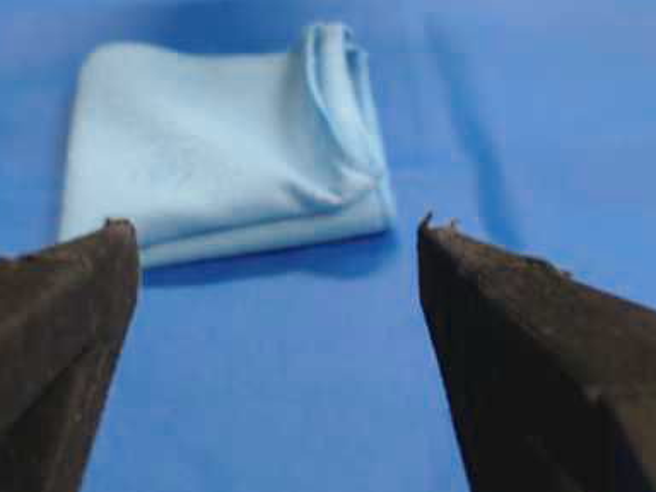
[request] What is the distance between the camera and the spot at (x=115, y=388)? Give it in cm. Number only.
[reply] 41.6
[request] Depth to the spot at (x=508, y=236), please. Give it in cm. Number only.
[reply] 46.9
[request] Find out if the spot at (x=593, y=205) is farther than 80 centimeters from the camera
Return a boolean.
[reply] false
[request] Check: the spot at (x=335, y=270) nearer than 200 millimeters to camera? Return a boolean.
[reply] false
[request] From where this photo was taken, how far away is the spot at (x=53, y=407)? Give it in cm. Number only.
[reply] 13.5
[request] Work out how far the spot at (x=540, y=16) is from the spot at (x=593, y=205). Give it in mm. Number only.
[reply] 157
